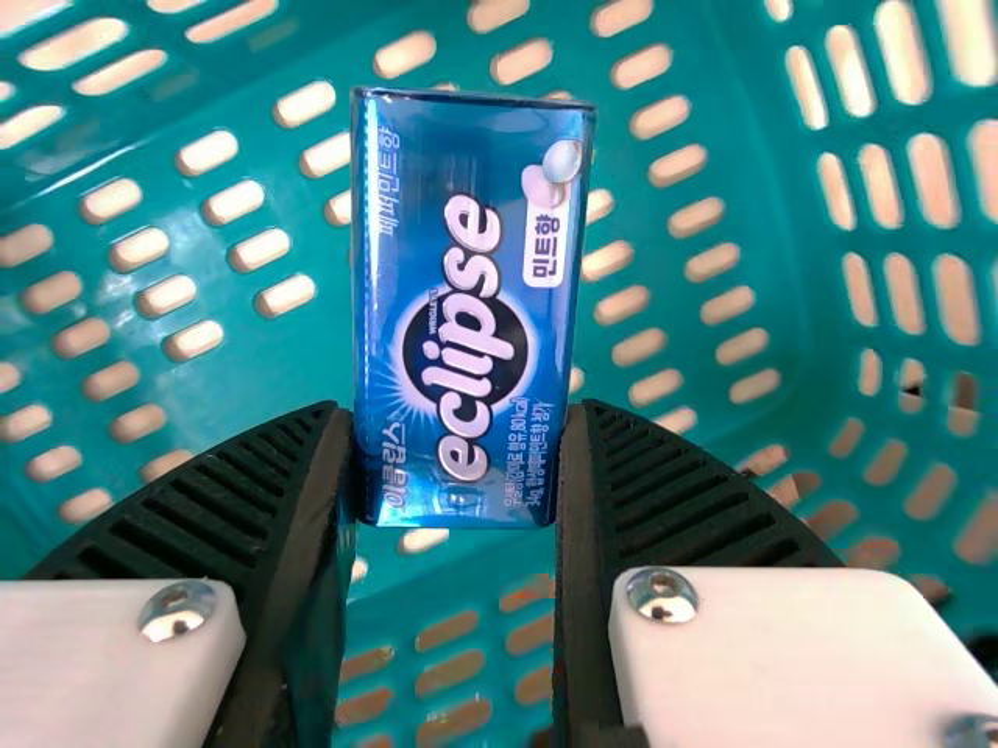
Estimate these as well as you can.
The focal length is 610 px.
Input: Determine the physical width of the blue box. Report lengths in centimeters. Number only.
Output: 3.8
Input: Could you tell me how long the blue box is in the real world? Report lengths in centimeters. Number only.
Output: 7.5
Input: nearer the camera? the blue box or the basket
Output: blue box
